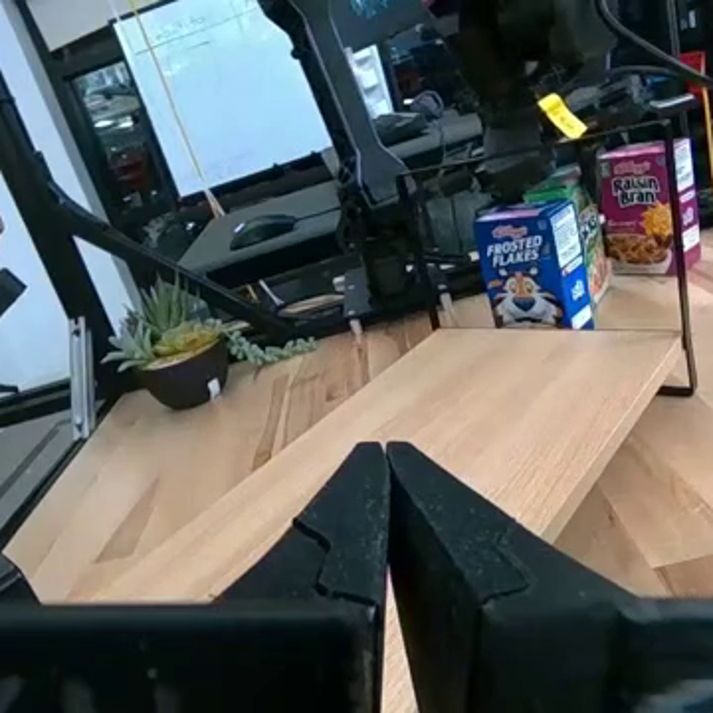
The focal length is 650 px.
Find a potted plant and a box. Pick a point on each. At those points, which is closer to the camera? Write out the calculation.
Potted plant: pixel (173, 345), depth ≈ 67.6 cm
Box: pixel (525, 234), depth ≈ 52.1 cm
Comparison: 52.1 < 67.6
Closer: box
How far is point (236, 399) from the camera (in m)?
0.67
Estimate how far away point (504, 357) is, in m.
0.47
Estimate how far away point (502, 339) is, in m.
0.50
